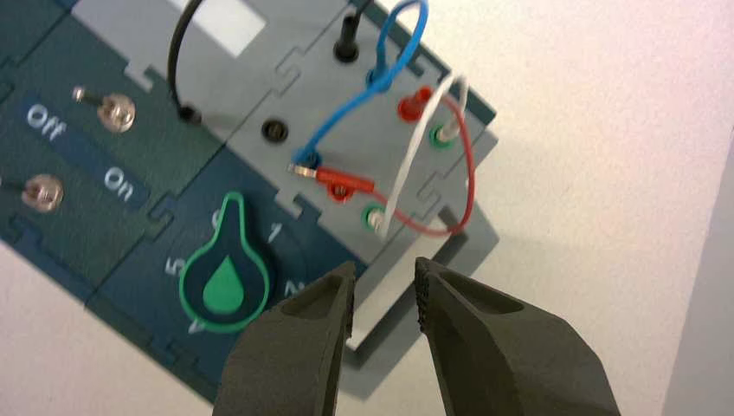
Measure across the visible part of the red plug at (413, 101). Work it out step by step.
Actual span ≈ 2.0 cm
Endpoints: (404, 121), (420, 88)
Span in pixels = √((420 - 404)² + (121 - 88)²) = 37 px
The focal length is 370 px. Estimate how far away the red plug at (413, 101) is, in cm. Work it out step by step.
Distance from the camera = focal length × actual span / span in pixels = 370 × 2.0 / 37 = 20.0 cm
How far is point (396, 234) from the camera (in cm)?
19.9
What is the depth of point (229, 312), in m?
0.172
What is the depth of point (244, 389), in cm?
6.9
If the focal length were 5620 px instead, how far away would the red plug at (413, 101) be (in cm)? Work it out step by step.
Distance from the camera = focal length × actual span / span in pixels = 5620 × 2.0 / 37 = 303.8 cm
